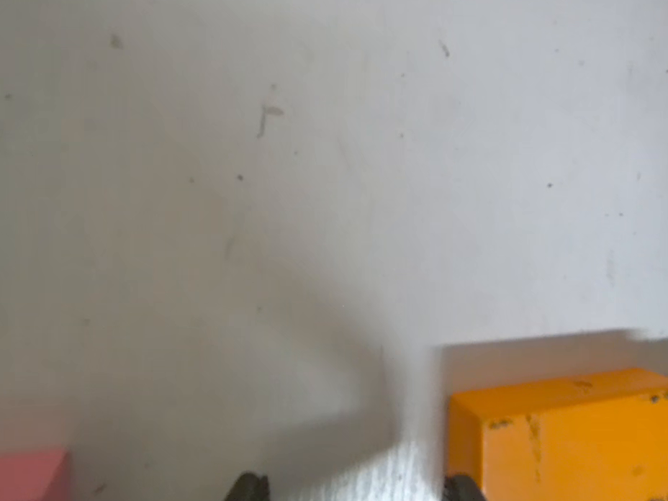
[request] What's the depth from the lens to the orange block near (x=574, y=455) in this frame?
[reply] The distance from the camera to the orange block near (x=574, y=455) comes out to 0.107 m.
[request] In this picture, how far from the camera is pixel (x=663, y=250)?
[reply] From where the picture was taken, pixel (x=663, y=250) is about 0.124 m away.
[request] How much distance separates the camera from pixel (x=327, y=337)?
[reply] The camera is separated from pixel (x=327, y=337) by 0.103 m.
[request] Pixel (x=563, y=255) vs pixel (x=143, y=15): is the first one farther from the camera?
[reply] yes
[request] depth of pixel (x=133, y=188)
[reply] The distance from the camera to pixel (x=133, y=188) comes out to 0.089 m.
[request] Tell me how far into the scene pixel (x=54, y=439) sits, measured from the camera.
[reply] From the lens, pixel (x=54, y=439) is about 0.091 m away.
